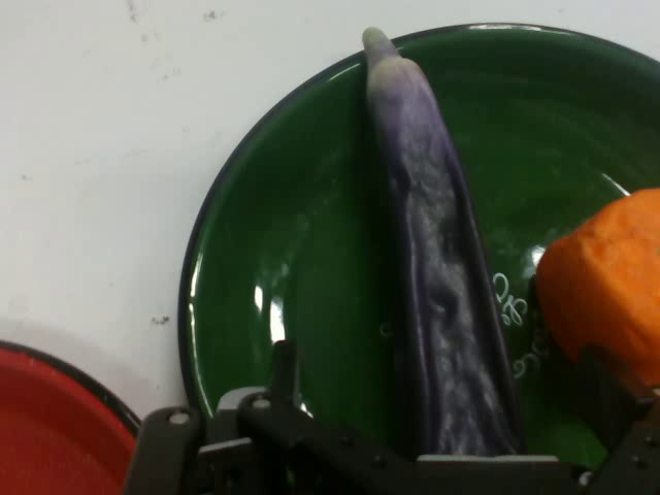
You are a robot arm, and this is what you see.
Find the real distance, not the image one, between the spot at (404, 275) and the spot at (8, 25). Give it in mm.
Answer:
271 mm
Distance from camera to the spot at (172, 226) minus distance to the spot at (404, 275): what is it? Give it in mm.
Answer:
65 mm
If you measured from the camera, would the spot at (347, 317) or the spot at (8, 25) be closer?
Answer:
The spot at (347, 317)
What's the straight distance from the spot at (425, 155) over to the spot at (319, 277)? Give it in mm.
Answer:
68 mm
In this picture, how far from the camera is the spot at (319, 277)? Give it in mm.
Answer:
259 mm
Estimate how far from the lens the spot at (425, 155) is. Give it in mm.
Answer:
231 mm
